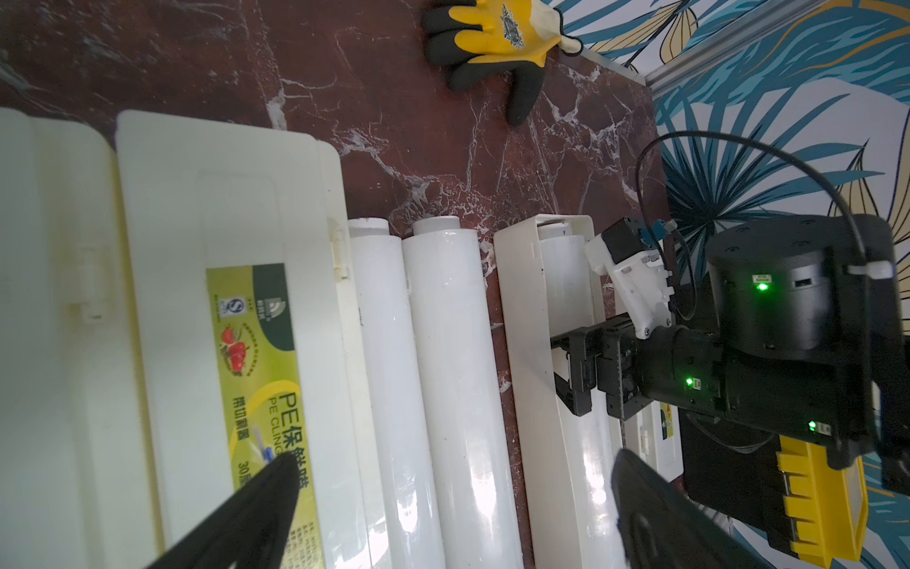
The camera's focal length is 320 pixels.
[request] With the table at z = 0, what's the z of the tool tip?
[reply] I'd estimate 0.174 m.
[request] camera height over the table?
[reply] It's 0.258 m up.
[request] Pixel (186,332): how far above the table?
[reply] It's 0.090 m up.
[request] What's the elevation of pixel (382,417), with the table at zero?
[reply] It's 0.051 m up.
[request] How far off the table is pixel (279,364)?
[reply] It's 0.089 m up.
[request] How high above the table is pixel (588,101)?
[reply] Its height is 0.000 m.
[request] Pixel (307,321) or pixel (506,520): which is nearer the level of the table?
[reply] Pixel (506,520) is lower.
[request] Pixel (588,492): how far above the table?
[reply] It's 0.072 m up.
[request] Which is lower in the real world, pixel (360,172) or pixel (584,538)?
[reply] Pixel (360,172) is lower.
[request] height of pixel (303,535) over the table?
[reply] Its height is 0.089 m.
